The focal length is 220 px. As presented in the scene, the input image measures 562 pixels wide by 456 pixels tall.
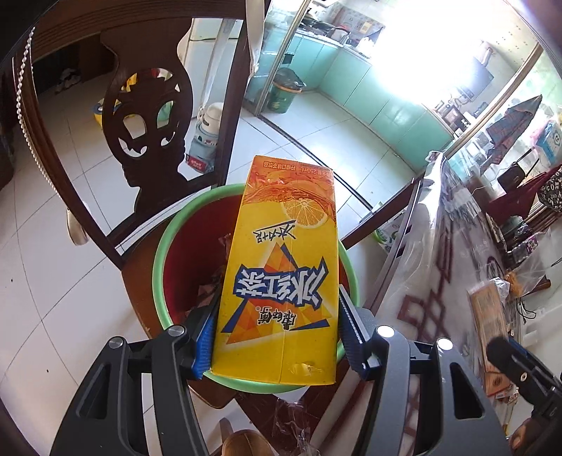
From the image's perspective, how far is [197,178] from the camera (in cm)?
46.7

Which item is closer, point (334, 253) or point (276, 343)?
point (276, 343)

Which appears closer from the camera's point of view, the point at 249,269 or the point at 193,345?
the point at 193,345

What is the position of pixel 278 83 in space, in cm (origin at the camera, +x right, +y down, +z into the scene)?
(-2.7, -124.4, 143.3)

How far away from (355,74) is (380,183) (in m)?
1.48

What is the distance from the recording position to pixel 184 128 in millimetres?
331

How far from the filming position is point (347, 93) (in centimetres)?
214.7

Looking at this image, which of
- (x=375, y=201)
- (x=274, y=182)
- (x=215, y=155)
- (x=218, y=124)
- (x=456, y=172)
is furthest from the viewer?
(x=375, y=201)

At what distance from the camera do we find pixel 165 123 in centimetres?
31.0

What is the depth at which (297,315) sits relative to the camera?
0.09 m

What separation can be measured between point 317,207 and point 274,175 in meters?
0.03

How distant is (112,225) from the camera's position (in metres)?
0.79

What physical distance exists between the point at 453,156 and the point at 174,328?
54.87 inches

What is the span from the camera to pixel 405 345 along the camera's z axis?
0.06 meters

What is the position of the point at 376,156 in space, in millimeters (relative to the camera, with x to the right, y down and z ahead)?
(972, -811, 1946)

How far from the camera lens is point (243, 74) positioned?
314mm

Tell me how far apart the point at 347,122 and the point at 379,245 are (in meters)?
1.57

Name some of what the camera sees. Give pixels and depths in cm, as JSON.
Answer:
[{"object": "red bin", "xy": [183, 256], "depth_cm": 26.2}, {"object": "dark wooden chair", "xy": [140, 115], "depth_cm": 24.2}, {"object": "drink carton", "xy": [281, 280], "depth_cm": 9.7}]
